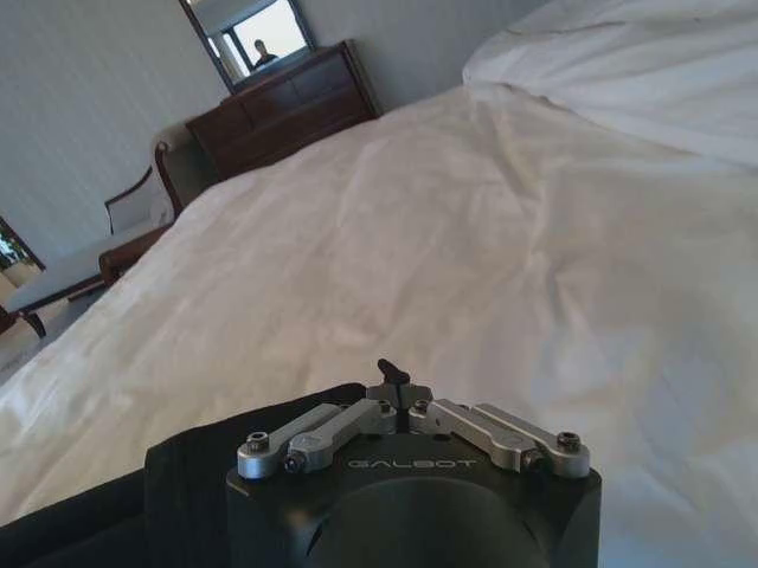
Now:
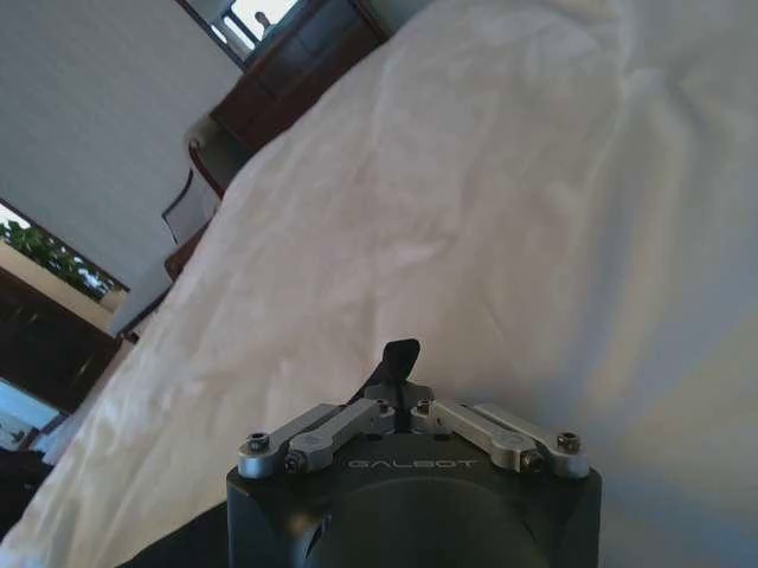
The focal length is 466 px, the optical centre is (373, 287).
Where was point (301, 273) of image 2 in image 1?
[249, 322]
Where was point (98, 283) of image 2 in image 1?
[9, 251]
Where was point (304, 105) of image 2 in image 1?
[280, 143]
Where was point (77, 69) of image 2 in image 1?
[61, 38]
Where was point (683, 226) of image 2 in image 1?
[528, 381]
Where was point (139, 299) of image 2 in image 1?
[53, 281]
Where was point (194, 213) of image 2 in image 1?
[140, 211]
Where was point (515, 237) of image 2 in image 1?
[426, 351]
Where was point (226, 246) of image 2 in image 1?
[178, 269]
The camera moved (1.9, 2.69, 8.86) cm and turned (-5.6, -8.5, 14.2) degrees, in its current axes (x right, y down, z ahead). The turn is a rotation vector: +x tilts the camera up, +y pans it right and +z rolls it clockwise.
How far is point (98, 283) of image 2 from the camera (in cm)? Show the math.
Match in image 1: (9, 251)
Lens distortion: small
Without the rotation = (9, 251) rotated by (5.6, 8.5, -14.2) degrees = (105, 285)
Parallax in x = 105 − 98 = 7 px, too small to triangulate
Depth by eye ≈ 541.9 cm
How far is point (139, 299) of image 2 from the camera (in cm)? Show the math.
Match in image 1: (53, 281)
Lens distortion: small
Without the rotation = (53, 281) rotated by (5.6, 8.5, -14.2) degrees = (148, 302)
Parallax in x = 148 − 139 = 9 px, too small to triangulate
Depth by eye ≈ 360.8 cm
